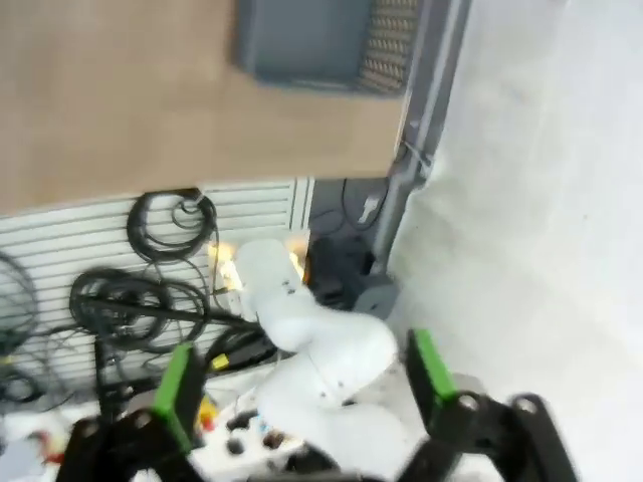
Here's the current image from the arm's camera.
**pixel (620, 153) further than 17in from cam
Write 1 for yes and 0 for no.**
1

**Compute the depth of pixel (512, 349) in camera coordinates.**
The camera sees pixel (512, 349) at a depth of 150.4cm.

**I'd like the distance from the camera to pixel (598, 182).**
The distance from the camera to pixel (598, 182) is 107.6cm.

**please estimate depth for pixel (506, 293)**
From the lens, pixel (506, 293) is about 150.6cm away.

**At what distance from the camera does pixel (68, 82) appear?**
The distance from the camera to pixel (68, 82) is 34.9cm.

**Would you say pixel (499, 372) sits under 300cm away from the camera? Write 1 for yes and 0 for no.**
1

